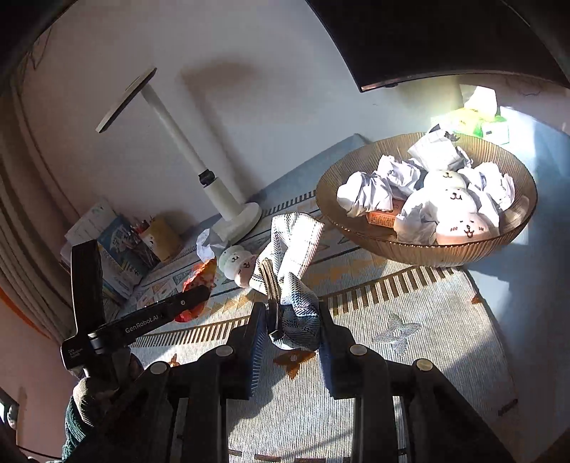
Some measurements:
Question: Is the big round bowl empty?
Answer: No, it has things in it.

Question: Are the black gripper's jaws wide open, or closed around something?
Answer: The jaws look mostly closed, pinching a piece of cloth.

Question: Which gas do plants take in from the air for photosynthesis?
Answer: Carbon dioxide

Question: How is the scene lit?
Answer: Bright light falls across parts of the table and bowl, leaving strong shadows elsewhere.

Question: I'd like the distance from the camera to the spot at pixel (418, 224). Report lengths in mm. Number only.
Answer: 183

